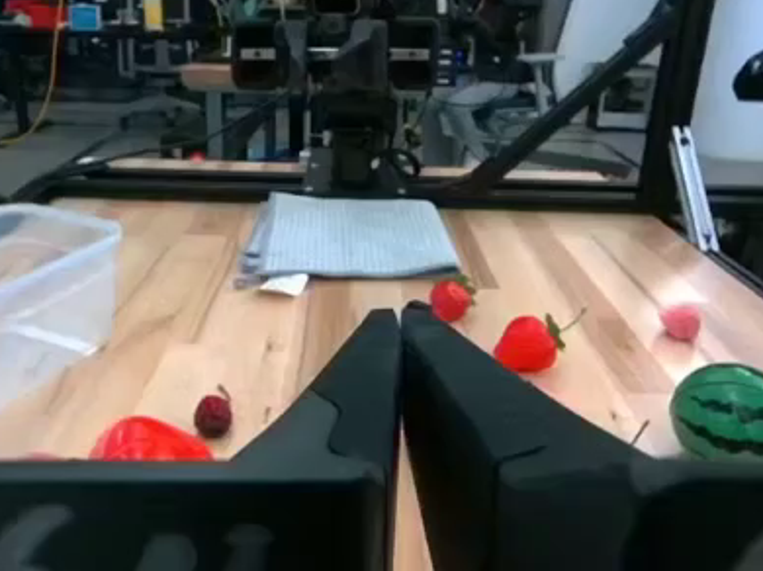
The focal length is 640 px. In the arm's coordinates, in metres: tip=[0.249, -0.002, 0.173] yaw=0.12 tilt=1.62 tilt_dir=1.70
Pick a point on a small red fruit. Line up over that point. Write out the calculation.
Small red fruit: at (216, 403)
Where the gripper would land: below the image
Error right in the image ≈ -0.078 m
Error up in the image ≈ 0.229 m
Image right, in the arm's axes = (cos(yaw), sin(yaw)) = (cos(0.12), sin(0.12)) = (0.993, 0.120)
Image up, in the arm's axes = (-sin(yaw), cos(yaw)) = (-0.120, 0.993)
Move = error right × image right + error up × image up = -0.078 × (0.993, 0.120) + 0.229 × (-0.120, 0.993) = (-0.105, 0.218) m
Goal = tip + move = (0.249, -0.002) + (-0.105, 0.218) = (0.144, 0.216) m
Distance to move = √((-0.105)² + 0.218²) = 0.242 m
Lined up before the move (within 0.02 m)? 0.242 ≥ 0.02, so no
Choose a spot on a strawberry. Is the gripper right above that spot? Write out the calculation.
Strawberry: at (529, 347)
Where the gripper would land: below the image
Error right in the image ≈ 0.124 m
Error up in the image ≈ 0.290 m
Image right, in the arm's axes = (cos(yaw), sin(yaw)) = (cos(0.12), sin(0.12)) = (0.993, 0.120)
Image up, in the arm's axes = (-sin(yaw), cos(yaw)) = (-0.120, 0.993)
Move = error right × image right + error up × image up = 0.124 × (0.993, 0.120) + 0.290 × (-0.120, 0.993) = (0.088, 0.303) m
Goal = tip + move = (0.249, -0.002) + (0.088, 0.303) = (0.337, 0.301) m
Distance to move = √(0.088² + 0.303²) = 0.316 m
Lined up (within 0.02 m)? 0.316 ≥ 0.02, so no
